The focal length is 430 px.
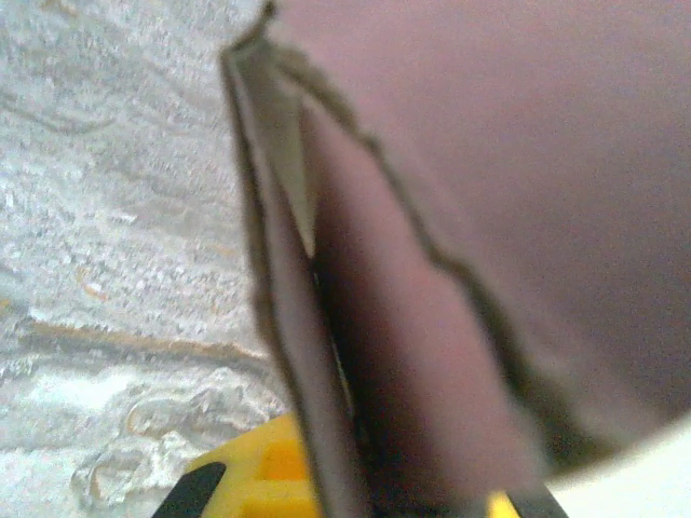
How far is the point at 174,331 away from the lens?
0.17m

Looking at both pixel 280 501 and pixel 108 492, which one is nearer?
pixel 280 501

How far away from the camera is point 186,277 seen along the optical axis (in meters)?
0.17

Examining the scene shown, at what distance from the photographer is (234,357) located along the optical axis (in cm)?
17.2

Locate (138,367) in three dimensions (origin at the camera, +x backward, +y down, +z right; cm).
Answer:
(-16.5, 4.2, -8.3)

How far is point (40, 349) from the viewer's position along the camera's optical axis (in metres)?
0.16

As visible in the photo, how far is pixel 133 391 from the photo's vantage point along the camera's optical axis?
0.540 feet

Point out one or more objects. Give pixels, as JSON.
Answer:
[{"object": "pink-brown card", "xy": [410, 324]}]

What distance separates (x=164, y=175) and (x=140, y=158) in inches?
0.45

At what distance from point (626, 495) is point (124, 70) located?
292 mm

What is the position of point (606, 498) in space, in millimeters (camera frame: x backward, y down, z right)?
(-196, 112, 120)

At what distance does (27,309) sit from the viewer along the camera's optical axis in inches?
6.28

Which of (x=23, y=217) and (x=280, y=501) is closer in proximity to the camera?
(x=280, y=501)

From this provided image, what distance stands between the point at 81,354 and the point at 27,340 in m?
0.02

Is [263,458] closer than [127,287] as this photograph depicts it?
Yes

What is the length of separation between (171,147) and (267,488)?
150 millimetres

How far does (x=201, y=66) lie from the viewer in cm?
17.4

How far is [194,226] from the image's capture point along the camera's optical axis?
17.1 cm
